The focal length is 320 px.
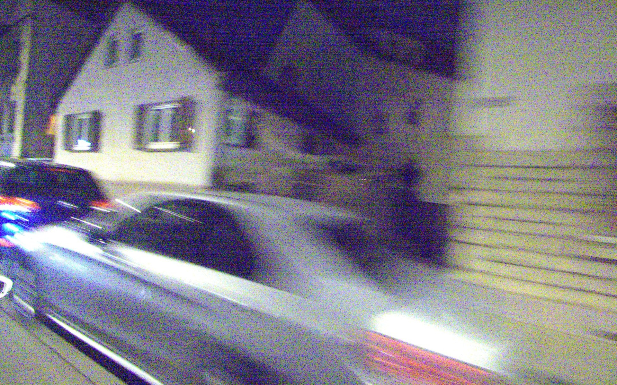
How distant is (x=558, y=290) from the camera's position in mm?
4292

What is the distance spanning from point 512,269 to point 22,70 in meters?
19.6

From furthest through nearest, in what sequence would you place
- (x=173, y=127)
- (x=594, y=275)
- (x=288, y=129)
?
(x=288, y=129), (x=173, y=127), (x=594, y=275)

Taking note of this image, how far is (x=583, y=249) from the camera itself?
165 inches

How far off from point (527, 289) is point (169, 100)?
9.07m

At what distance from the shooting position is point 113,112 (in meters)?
10.2

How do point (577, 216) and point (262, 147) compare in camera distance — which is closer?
point (577, 216)

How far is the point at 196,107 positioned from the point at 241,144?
4.79ft

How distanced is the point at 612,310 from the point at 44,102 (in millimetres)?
19916

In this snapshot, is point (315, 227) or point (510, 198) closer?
point (315, 227)

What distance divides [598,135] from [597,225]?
1.13m

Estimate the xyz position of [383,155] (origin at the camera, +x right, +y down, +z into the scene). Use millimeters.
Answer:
(3643, -2185, 15789)

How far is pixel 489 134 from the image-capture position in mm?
4787

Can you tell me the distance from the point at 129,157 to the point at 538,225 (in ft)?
33.8

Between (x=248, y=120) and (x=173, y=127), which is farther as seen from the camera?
(x=173, y=127)

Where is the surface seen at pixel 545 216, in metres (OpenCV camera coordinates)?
(3.28, 0.20, 4.41)

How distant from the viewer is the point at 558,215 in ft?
14.2

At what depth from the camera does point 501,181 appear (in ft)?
15.3

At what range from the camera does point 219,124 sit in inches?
318

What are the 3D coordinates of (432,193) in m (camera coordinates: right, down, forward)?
(6.59, -0.41, 17.09)

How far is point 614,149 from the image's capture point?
4.24 metres

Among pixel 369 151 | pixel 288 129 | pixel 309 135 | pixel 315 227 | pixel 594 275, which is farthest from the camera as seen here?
pixel 369 151

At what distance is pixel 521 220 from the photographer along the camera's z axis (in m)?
4.52
